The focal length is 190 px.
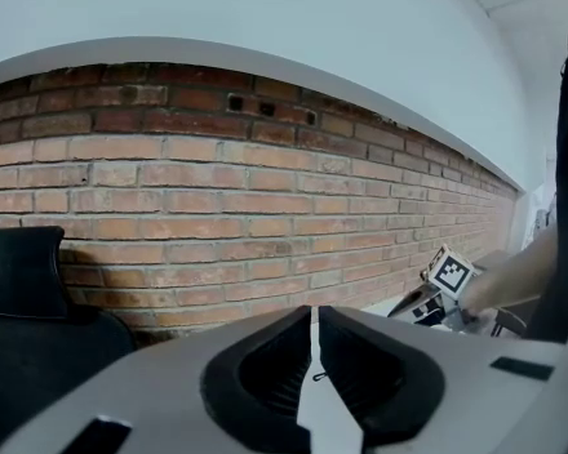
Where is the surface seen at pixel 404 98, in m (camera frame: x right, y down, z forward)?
(0.307, -0.333, 0.385)

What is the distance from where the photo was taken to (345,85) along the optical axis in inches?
14.02

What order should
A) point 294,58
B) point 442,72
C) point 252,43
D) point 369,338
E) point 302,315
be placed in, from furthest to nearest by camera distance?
point 442,72 > point 294,58 > point 252,43 > point 302,315 > point 369,338

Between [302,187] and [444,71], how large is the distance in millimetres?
665

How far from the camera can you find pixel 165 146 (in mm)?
381

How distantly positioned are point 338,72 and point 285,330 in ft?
1.457

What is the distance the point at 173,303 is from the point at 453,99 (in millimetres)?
1092

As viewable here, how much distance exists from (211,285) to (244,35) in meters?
0.542

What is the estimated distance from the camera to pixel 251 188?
464mm

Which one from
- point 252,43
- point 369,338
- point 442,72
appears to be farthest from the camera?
point 442,72

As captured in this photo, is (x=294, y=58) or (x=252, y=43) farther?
(x=294, y=58)

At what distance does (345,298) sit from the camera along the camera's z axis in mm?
646

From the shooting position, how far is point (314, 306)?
0.606 m

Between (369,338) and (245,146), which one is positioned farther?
(245,146)

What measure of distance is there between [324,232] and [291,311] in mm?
475

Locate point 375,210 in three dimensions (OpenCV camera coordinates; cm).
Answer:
(30.5, -5.2, 60.9)

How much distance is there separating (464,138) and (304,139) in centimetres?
64.6

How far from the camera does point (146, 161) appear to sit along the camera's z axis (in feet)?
1.229

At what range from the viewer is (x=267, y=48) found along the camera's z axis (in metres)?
0.268

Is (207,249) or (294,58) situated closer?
(294,58)

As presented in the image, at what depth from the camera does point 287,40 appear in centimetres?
27.2

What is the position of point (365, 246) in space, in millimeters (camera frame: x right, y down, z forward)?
(278, 71, 629)

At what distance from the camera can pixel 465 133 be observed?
1.701 feet
